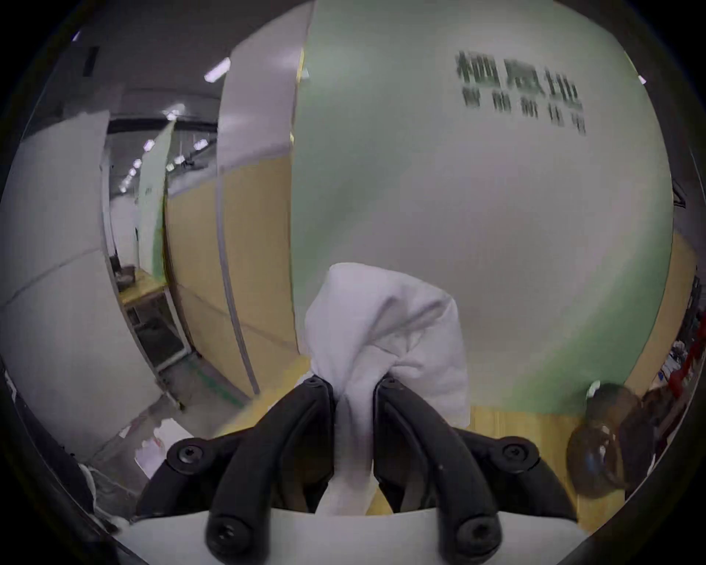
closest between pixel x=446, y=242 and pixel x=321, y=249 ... Pixel x=446, y=242.
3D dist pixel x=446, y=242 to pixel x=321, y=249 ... 29.4 cm.
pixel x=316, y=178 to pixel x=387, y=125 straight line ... 20.7 cm.
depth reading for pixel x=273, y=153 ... 49.1 cm.
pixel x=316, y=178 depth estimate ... 46.0 cm.
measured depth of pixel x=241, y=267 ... 69.5 cm.
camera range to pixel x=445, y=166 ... 34.0 cm.
